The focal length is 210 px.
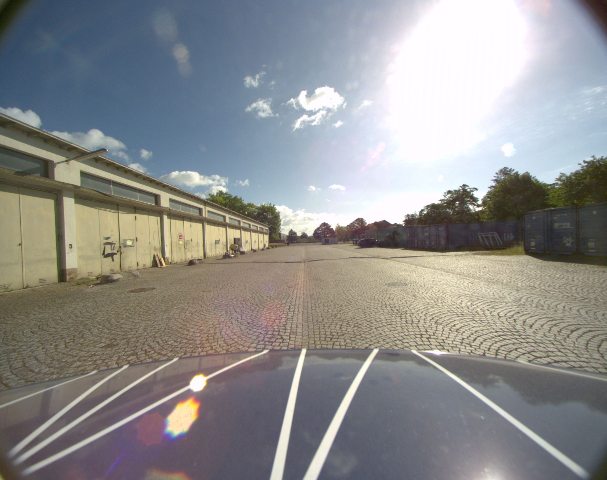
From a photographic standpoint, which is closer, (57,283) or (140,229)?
(57,283)

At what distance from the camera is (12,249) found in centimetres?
711

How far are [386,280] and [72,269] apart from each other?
12656 millimetres

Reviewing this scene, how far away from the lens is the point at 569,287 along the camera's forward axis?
19.8 feet

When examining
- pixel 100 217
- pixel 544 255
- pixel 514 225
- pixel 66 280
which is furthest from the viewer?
pixel 514 225

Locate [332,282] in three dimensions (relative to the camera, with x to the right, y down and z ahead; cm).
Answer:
(107, 152, 815)

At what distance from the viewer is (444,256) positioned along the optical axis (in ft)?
51.2

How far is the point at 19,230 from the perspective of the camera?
730cm

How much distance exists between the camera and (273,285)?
812 centimetres

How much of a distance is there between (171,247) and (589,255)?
945 inches

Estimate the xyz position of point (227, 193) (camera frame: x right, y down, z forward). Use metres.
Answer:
(-24.21, -15.17, 66.97)

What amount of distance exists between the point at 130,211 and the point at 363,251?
22.9 m

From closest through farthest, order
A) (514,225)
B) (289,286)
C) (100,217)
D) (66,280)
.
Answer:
(289,286), (66,280), (100,217), (514,225)

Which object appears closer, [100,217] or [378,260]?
[100,217]

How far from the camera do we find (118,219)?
11230 millimetres

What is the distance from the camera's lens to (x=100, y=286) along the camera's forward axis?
7883 mm

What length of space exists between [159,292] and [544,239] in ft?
63.4

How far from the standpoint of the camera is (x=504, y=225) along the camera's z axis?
67.0 ft

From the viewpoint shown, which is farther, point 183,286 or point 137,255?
point 137,255

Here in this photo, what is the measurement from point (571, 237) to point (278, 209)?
5921cm

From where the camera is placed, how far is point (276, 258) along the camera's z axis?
67.8 ft

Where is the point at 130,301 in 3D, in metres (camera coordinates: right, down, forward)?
(-4.93, 1.68, 6.05)

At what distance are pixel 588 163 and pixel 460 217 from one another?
26787 millimetres
